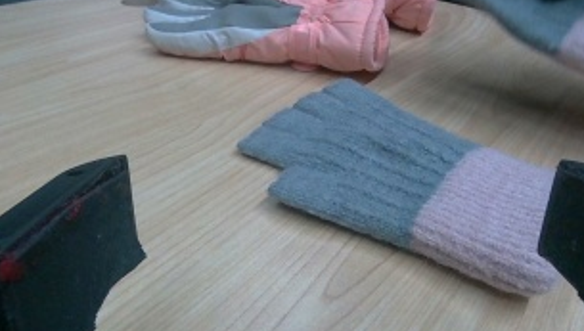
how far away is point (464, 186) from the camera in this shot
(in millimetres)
~183 mm

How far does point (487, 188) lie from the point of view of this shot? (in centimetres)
~18.0 cm

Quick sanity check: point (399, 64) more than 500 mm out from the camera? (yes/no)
no

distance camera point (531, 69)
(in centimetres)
~33.6 cm

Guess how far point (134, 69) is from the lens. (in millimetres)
~314 mm

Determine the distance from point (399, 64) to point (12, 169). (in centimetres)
~27.5 cm

